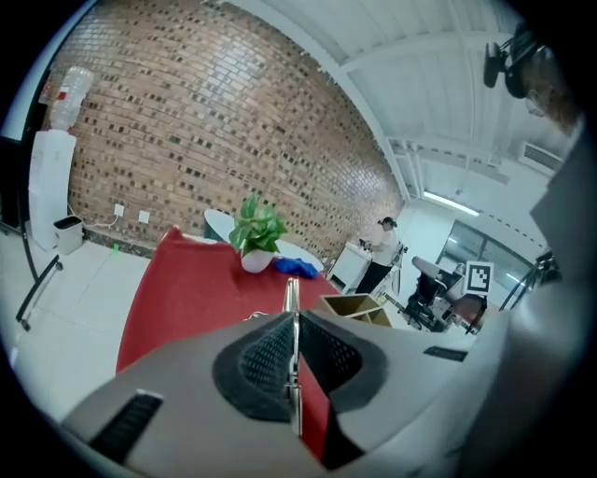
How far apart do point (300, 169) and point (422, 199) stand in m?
4.29

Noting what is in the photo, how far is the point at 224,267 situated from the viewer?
37.3cm

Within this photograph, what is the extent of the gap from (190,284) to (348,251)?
2.70 m

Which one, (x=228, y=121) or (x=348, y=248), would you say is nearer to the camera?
(x=228, y=121)

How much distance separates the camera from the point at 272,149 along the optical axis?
1.26 m

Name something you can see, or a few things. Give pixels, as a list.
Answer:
- person (380, 246)
- clip (291, 297)

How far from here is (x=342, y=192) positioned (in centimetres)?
206.9

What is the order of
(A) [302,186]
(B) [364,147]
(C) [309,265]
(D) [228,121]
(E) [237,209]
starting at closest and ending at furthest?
1. (C) [309,265]
2. (D) [228,121]
3. (E) [237,209]
4. (A) [302,186]
5. (B) [364,147]

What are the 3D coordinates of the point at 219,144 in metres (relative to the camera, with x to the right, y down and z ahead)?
(-0.708, -0.824, 1.003)

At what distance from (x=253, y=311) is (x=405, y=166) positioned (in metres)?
4.26

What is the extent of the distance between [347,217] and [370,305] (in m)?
2.24

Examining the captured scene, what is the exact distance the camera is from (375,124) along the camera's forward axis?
1.81 meters

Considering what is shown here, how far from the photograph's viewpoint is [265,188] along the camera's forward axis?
141.0cm

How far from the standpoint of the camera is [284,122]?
1190 mm

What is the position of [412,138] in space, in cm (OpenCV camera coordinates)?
(183.6, -163.2, 165.5)

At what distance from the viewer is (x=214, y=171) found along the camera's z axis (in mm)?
1083

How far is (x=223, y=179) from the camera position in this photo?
1.16 m

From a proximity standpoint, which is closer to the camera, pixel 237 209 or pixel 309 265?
pixel 309 265
